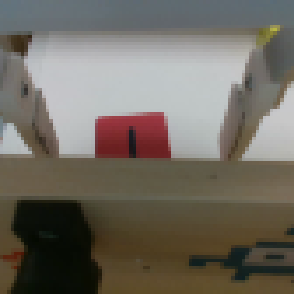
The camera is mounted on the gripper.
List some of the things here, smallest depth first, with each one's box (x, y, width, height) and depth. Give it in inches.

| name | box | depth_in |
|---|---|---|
| black plastic part | [10, 200, 92, 94] | 4.7 |
| red block | [94, 112, 78, 46] | 6.6 |
| yellow object | [256, 24, 24, 22] | 9.2 |

